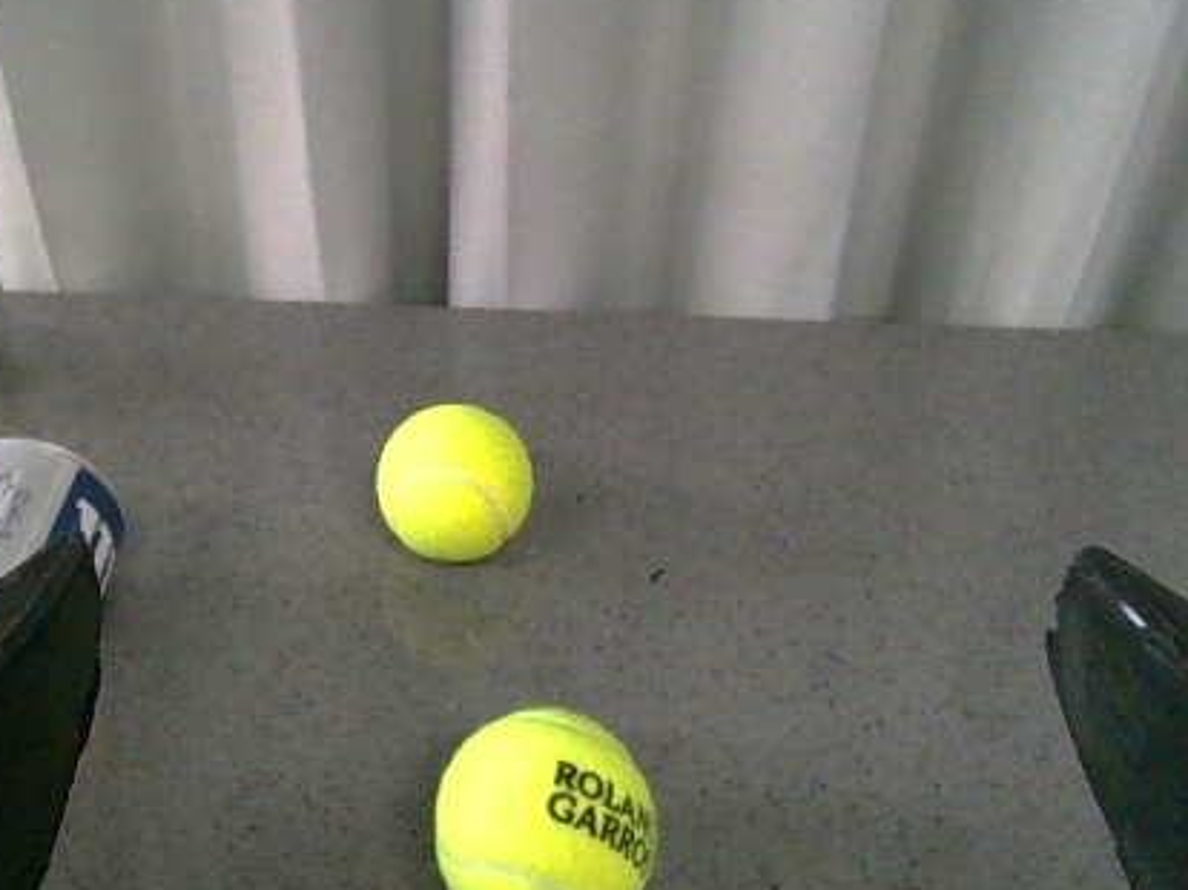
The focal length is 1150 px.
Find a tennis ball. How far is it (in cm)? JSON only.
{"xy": [549, 831], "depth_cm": 32.9}
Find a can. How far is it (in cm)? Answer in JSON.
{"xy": [12, 500], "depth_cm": 41.7}
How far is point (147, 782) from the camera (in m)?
0.403
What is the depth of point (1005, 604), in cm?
49.1
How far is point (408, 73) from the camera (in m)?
0.663
